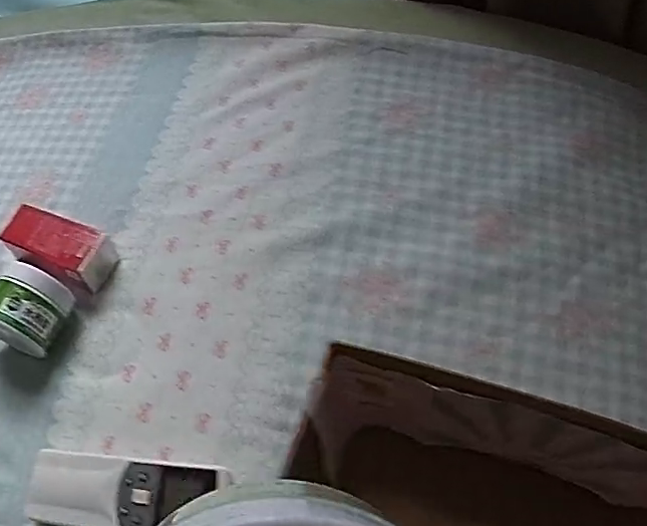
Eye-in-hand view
Q1. In this image, which is closer: the spot at x=455, y=229 or the spot at x=27, y=91? Answer in a sentence.
A1. Weighing the spot at x=455, y=229 against the spot at x=27, y=91 for camera distance, the nearer is the spot at x=455, y=229.

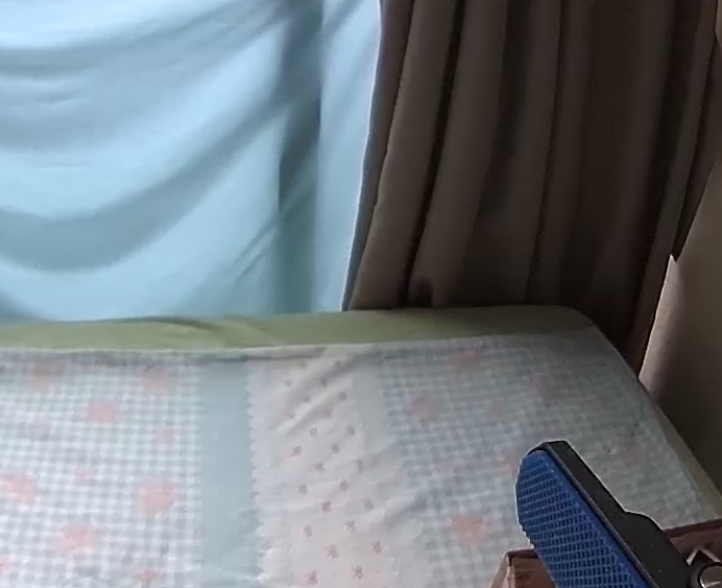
Q2. In this image, which is closer: the spot at x=119, y=582 or the spot at x=555, y=88? Answer in a sentence.
A2. Weighing the spot at x=119, y=582 against the spot at x=555, y=88 for camera distance, the nearer is the spot at x=119, y=582.

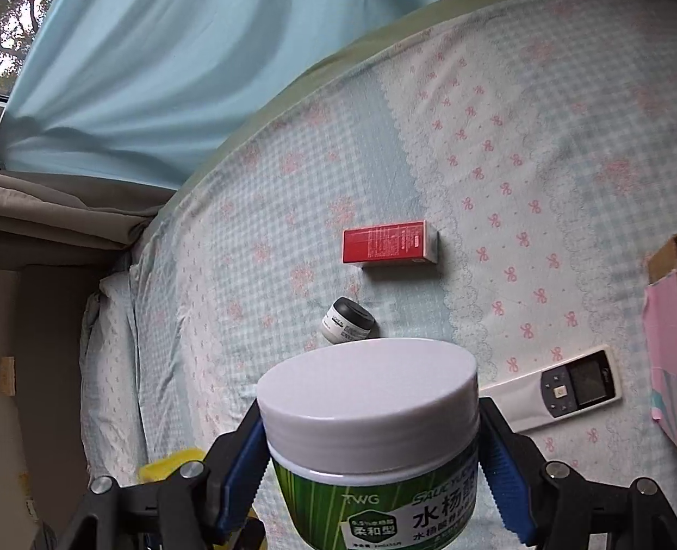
Q3. In this image, which is closer: the spot at x=172, y=436 or the spot at x=457, y=340? Answer in a sentence.
A3. Weighing the spot at x=172, y=436 against the spot at x=457, y=340 for camera distance, the nearer is the spot at x=457, y=340.

